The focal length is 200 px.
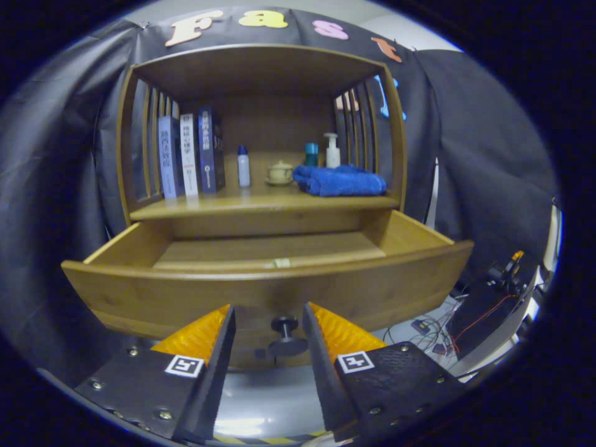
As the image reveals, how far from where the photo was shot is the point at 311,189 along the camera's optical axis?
0.408 m

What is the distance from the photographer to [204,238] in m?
0.464

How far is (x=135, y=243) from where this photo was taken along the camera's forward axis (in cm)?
26.1

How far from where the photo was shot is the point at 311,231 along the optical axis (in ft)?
1.688

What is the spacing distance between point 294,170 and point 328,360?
500 millimetres

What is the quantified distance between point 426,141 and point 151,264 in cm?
123.9

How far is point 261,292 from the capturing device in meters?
0.140

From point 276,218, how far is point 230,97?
0.505 meters

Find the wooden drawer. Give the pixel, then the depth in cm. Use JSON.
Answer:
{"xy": [264, 285], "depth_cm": 13.8}

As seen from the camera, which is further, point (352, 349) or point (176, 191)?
point (176, 191)

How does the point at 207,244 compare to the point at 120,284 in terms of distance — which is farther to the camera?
the point at 207,244

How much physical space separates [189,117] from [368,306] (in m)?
0.572

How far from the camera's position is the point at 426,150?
844 millimetres

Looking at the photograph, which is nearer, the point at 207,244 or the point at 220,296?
the point at 220,296

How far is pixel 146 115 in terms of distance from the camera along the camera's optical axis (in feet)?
0.968

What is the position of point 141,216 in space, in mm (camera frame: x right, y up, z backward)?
(-279, 18, -289)

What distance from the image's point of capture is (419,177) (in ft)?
2.975

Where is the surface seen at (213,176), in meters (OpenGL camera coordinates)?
(-0.209, 0.140, -0.466)
